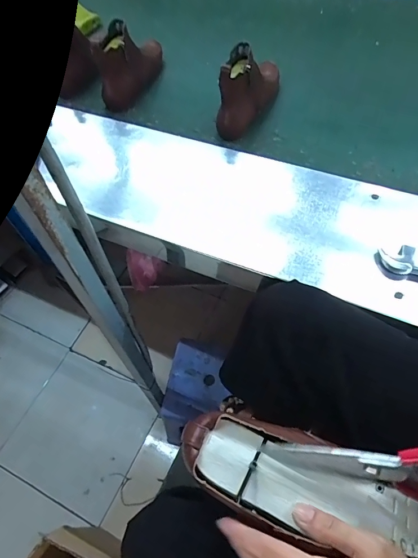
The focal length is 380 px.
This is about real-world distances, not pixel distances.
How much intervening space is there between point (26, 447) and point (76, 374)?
0.255 m

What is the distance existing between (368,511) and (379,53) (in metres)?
0.995

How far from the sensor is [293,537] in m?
0.274

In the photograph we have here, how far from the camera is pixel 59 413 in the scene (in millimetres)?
1225

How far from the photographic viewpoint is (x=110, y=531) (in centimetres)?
104.1

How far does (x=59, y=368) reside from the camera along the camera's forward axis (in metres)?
1.307

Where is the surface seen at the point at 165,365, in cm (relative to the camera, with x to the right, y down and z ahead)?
(-14.6, 29.3, 128.7)

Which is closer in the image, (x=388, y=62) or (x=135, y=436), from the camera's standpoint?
(x=388, y=62)

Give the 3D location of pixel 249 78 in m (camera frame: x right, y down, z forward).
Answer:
(0.074, -0.362, 0.684)

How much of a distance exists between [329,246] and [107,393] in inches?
37.55

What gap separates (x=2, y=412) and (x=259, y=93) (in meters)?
1.208

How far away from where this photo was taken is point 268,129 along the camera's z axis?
758mm

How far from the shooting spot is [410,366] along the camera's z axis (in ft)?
1.521

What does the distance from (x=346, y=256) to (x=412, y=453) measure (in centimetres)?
33.0

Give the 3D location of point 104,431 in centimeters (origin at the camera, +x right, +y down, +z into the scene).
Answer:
(-32.7, 47.7, 118.7)

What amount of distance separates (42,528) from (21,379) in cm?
45.5

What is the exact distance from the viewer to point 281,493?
299mm

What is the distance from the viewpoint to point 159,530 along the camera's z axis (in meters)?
0.405

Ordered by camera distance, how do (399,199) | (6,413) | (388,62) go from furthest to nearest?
(6,413) > (388,62) > (399,199)

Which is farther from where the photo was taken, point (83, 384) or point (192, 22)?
point (83, 384)

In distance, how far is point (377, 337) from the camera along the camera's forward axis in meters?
0.477

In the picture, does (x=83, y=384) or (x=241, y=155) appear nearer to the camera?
(x=241, y=155)

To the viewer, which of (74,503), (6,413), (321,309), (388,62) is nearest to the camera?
(321,309)
